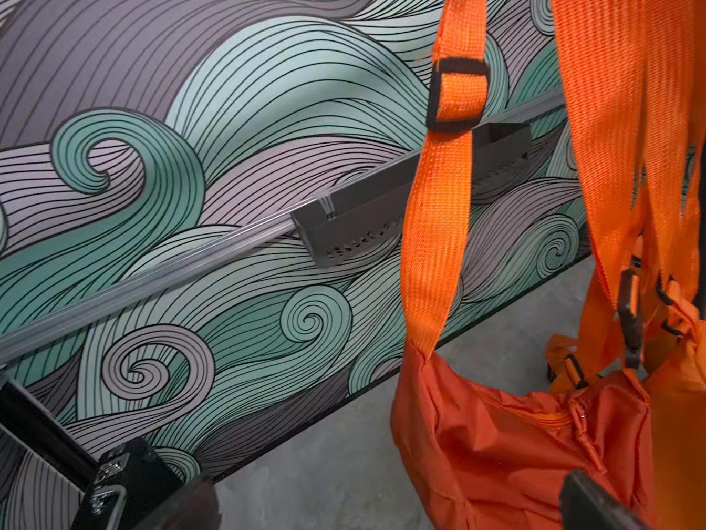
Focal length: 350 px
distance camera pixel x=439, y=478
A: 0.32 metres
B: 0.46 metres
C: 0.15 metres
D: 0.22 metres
D
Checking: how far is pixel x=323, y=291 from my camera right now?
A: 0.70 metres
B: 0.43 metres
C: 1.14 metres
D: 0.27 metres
A
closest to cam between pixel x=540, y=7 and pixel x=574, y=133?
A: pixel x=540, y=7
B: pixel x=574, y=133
B
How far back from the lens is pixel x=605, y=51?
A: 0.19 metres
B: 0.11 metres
A
